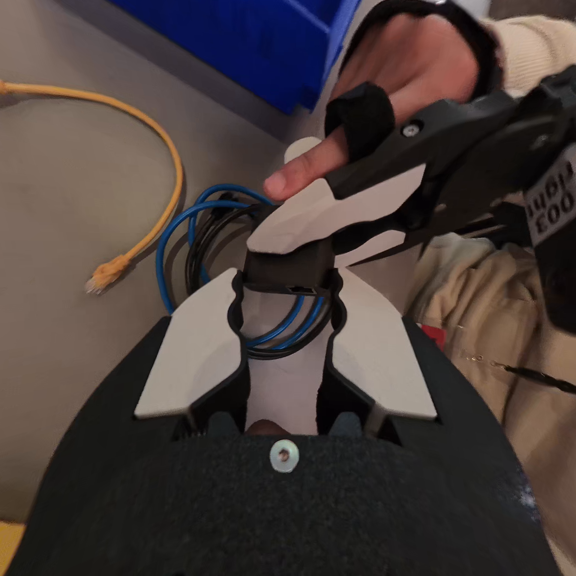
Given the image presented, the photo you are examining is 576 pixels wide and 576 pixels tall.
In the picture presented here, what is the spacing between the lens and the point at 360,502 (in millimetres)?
43

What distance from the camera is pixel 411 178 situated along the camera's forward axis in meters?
0.108

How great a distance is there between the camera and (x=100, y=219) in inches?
8.36

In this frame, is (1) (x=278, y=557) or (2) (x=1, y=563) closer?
(1) (x=278, y=557)

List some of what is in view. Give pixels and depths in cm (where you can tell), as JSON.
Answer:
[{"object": "grey table", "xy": [62, 187], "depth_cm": 20.5}, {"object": "blue bin", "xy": [249, 40], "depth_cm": 19.6}, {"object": "yellow ethernet cord", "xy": [178, 170]}]

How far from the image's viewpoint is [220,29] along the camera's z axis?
198 millimetres

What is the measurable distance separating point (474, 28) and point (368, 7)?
0.960 ft

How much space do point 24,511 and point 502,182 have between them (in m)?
0.404

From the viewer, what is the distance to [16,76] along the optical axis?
197 mm

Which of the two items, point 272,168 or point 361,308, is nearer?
point 361,308

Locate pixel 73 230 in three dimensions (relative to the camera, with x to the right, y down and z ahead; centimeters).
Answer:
(-18.3, -4.9, 20.6)

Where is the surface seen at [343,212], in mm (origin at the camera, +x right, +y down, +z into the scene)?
(27, -36, 116)

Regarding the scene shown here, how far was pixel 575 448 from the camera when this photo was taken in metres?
0.250

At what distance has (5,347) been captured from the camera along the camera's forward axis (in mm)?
192

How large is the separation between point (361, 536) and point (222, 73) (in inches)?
13.32

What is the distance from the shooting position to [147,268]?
22.2cm

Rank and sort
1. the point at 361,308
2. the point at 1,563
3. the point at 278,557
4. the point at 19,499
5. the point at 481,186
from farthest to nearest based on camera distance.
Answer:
1. the point at 19,499
2. the point at 1,563
3. the point at 481,186
4. the point at 361,308
5. the point at 278,557

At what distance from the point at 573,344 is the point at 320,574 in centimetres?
41.3
